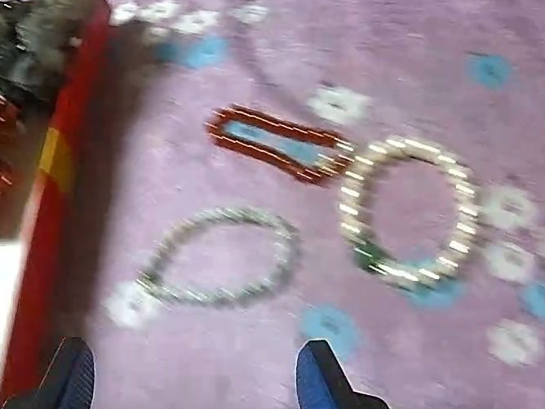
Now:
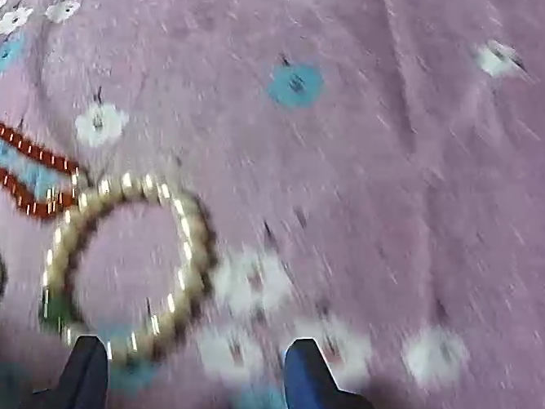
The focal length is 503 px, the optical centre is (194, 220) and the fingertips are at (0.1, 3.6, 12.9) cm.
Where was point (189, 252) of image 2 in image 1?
[460, 194]
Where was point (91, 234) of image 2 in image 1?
[372, 190]
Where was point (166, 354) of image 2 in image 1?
[465, 270]
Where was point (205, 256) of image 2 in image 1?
[472, 196]
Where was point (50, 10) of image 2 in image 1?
[236, 13]
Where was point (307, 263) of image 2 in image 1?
[542, 192]
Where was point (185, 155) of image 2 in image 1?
[427, 124]
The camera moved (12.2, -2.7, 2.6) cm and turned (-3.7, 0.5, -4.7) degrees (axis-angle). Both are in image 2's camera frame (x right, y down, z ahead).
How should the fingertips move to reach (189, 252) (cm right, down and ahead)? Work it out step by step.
In image 1: (460, 194)
Lens distortion: too large to triangulate
Estimated depth ≈ 17.9 cm
Right of the camera = (x - centre x) * depth / focal length = (189 - 194) * 17.9 / 503 = -0.2 cm
Down from the camera = (y - centre y) * depth / focal length = (252 - 220) * 17.9 / 503 = 1.1 cm
From the fingertips = (right, down, depth) - fingertips = (-0.2, 1.1, 17.9) - (0.1, 3.6, 12.9) = (-0.3, -2.5, 5.0) cm
If I closed now, would that point be between the fingertips? no
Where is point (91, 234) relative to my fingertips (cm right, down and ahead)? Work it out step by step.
In image 1: (372, 190)
Lens distortion: small
Without the rotation = (372, 190) rotated by (3.7, -0.5, 4.7) degrees = (371, 172)
Disparity in x = 371 - 91 = 280 px
Pixels from centre = 371 - 194 = 177 px
Depth = (focal length * move right - pixels from centre * move ahead) / disparity = (503 * 12.2 - 177 * 2.6) / 280 = (6136.6 - 460.2) / 280 = 5676.4 / 280 = 20.3 cm
Right of the camera = (x - centre x) * depth / focal length = (91 - 194) * 20.3 / 503 = -4.2 cm
Down from the camera = (y - centre y) * depth / focal length = (234 - 220) * 20.3 / 503 = 0.6 cm
From the fingertips = (right, down, depth) - fingertips = (-4.2, 0.6, 20.3) - (0.1, 3.6, 12.9) = (-4.3, -3.0, 7.4) cm
If I closed now, would that point be between the fingertips? no
